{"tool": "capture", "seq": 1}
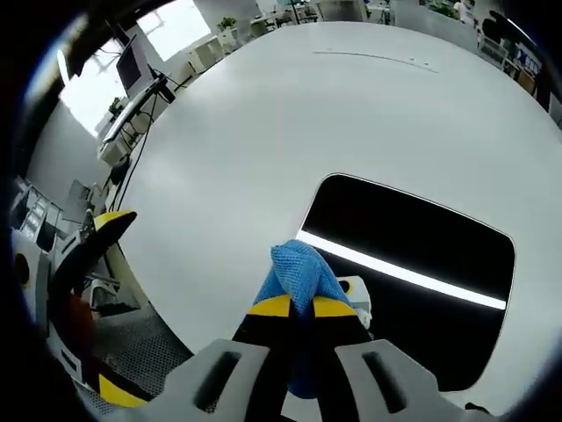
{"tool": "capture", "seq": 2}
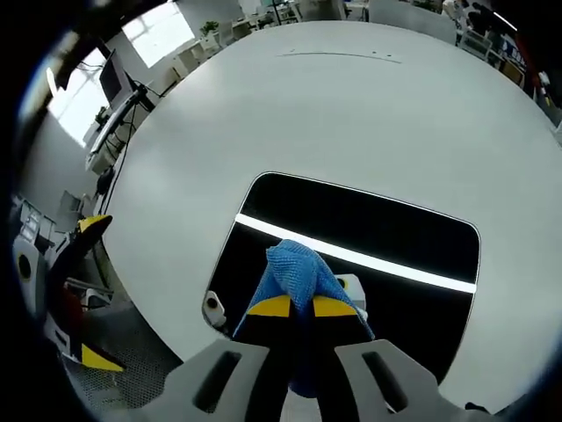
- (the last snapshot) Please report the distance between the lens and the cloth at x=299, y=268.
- I'd say 92 mm.
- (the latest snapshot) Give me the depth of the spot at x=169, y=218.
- 202 mm, roughly.
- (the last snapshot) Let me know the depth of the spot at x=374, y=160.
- Roughly 166 mm.
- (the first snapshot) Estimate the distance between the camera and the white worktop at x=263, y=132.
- Roughly 225 mm.
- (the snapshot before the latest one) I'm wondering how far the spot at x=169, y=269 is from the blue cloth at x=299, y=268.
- Estimated: 177 mm.
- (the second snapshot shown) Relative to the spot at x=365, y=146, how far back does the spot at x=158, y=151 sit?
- About 109 mm further away.
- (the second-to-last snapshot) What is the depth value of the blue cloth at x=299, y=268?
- Roughly 92 mm from the viewpoint.
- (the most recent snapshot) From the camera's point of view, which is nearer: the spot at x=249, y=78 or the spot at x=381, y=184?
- It's the spot at x=381, y=184.
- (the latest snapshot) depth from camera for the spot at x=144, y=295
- 167 mm, roughly.
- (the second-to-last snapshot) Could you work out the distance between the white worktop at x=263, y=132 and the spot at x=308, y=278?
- ~199 mm
